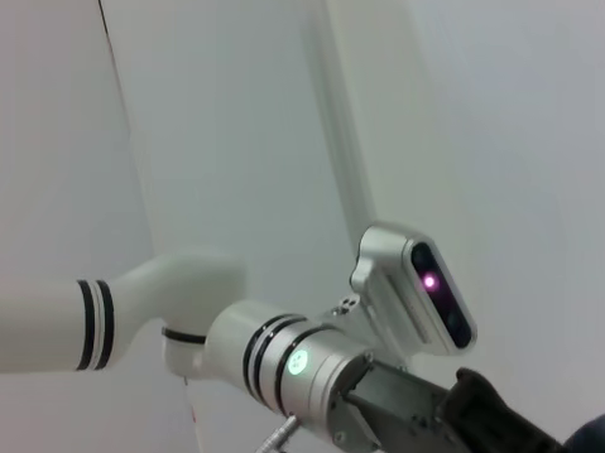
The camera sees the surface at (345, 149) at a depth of 1.505 meters.
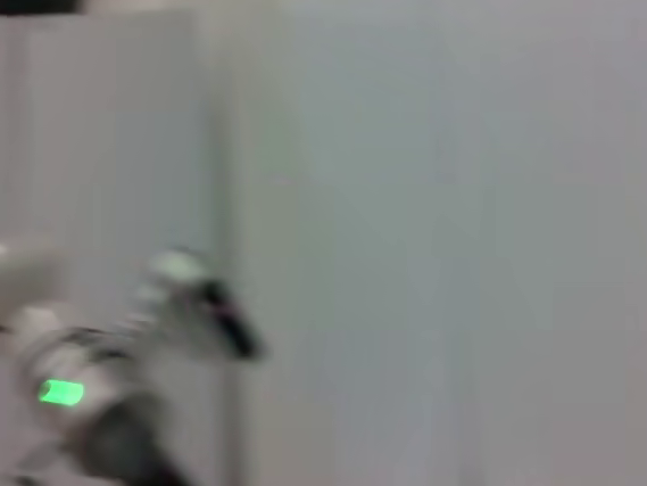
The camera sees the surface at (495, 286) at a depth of 0.522 meters.
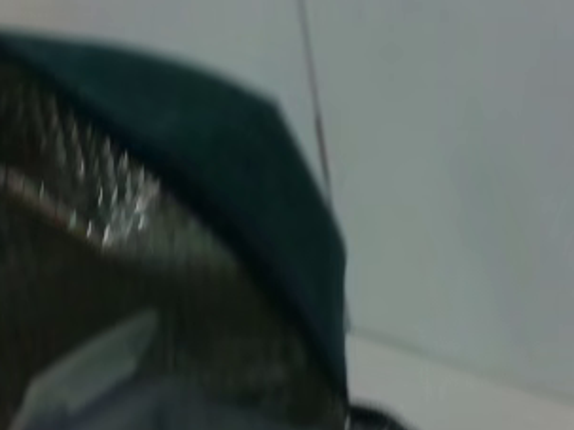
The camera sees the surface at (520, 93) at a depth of 0.580 meters.
